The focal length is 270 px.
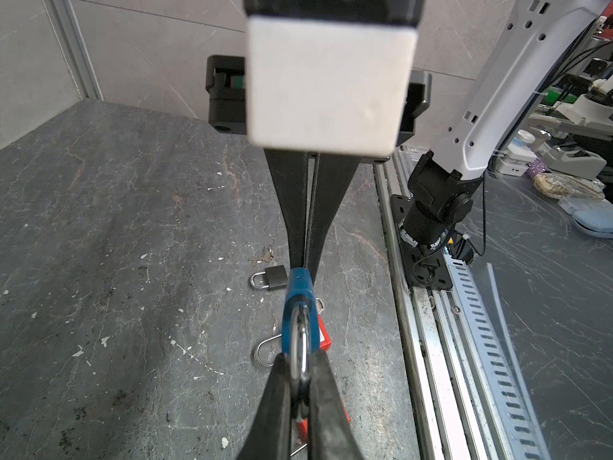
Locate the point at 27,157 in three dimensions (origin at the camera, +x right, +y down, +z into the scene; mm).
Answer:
(-501, -122, 470)

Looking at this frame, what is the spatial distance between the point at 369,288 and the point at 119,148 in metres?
0.538

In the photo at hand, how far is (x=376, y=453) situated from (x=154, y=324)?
27.4cm

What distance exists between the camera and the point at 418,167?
39.9cm

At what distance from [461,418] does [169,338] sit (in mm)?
345

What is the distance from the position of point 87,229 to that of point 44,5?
495 millimetres

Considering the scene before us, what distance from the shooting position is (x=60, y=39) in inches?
22.28

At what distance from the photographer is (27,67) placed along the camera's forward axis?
1.680ft

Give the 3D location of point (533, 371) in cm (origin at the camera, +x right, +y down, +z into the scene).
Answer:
(29.2, 16.9, 36.1)

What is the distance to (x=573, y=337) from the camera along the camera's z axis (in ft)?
1.329

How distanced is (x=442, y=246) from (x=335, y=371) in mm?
252

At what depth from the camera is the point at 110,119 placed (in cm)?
58.9

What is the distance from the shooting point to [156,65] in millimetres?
628

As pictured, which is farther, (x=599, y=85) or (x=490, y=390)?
(x=599, y=85)

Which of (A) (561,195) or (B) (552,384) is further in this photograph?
(A) (561,195)

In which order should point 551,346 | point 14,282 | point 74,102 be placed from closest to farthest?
point 14,282
point 551,346
point 74,102

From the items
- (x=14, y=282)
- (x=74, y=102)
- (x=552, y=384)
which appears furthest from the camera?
(x=74, y=102)

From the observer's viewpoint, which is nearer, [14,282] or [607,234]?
[14,282]

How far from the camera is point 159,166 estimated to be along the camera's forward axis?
51.2cm

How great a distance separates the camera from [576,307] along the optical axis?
0.444m

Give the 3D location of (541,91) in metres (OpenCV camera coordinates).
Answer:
(0.263, -0.145, 0.301)

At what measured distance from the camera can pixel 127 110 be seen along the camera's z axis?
2.045 feet

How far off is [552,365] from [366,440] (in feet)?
0.913
